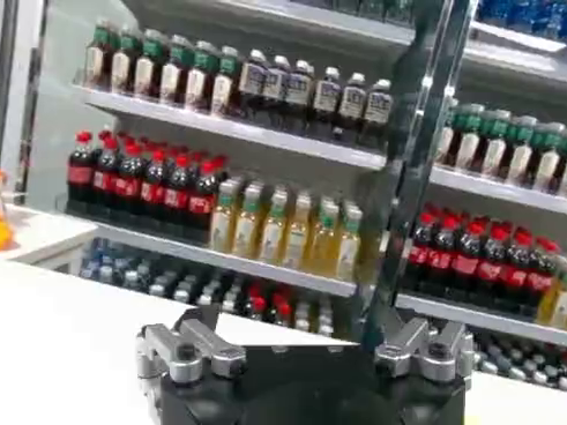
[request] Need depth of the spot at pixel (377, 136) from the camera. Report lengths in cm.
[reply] 107.1 cm, roughly.
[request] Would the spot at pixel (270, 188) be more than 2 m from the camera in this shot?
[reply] no
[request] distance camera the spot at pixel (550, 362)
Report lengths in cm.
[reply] Its depth is about 120.7 cm.
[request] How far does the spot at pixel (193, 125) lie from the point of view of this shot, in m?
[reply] About 1.018 m from the camera.
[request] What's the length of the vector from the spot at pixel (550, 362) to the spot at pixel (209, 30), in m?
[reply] Looks like 1.538 m.
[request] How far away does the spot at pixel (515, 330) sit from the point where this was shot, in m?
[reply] Looks like 1.038 m.
